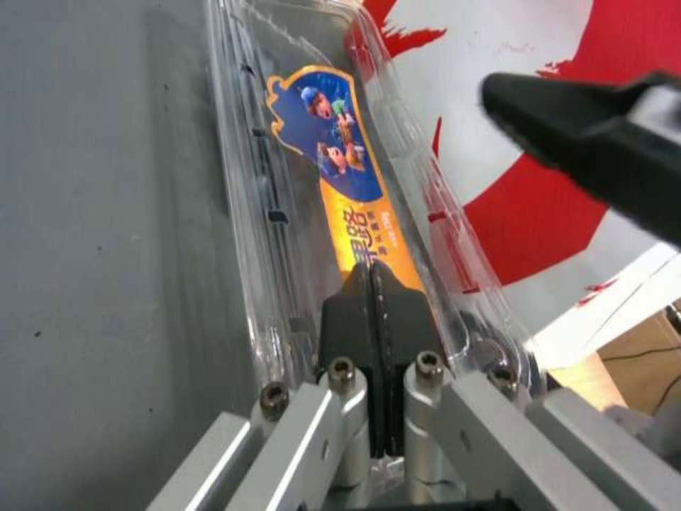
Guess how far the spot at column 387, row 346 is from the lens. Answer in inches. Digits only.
4.3
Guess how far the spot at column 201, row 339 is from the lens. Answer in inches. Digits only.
4.7
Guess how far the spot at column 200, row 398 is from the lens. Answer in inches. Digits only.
4.3
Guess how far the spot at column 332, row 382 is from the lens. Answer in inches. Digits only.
3.9
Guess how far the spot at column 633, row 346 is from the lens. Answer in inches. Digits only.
47.4
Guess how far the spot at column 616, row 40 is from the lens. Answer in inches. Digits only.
6.7
